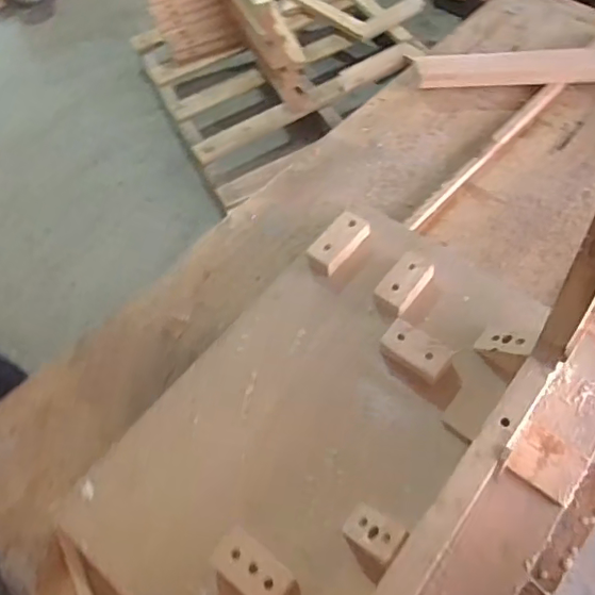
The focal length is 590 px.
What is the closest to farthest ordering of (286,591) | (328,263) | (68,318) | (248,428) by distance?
(286,591) → (248,428) → (328,263) → (68,318)

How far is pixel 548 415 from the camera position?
631mm

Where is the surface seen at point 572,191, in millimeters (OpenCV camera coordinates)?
(405, -156, 824)

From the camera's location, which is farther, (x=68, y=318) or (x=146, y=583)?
(x=68, y=318)

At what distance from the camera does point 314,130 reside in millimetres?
1961

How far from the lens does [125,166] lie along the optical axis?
2.165 meters

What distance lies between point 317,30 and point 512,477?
2.224 metres

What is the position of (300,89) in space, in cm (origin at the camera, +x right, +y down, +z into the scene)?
(1.1, -72.6, 202.7)

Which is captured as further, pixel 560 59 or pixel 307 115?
pixel 307 115

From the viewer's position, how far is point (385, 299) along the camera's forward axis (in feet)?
2.322

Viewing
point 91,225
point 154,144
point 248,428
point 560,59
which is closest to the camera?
point 248,428

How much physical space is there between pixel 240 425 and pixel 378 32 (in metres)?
2.079

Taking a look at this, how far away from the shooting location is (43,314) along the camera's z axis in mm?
1800

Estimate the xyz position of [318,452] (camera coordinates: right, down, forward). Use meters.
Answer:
(0.025, 0.166, 0.653)

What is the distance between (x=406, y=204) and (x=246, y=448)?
41.0 centimetres

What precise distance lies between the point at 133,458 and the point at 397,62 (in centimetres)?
184.4

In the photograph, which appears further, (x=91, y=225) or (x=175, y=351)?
(x=91, y=225)

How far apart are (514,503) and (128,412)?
0.459 metres

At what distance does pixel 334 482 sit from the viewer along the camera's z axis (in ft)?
2.080

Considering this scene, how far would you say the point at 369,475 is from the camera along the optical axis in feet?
2.073

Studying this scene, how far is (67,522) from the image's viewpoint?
0.655 metres

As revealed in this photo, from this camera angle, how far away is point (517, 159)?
0.865 m

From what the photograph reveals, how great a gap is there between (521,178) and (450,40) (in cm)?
38.6
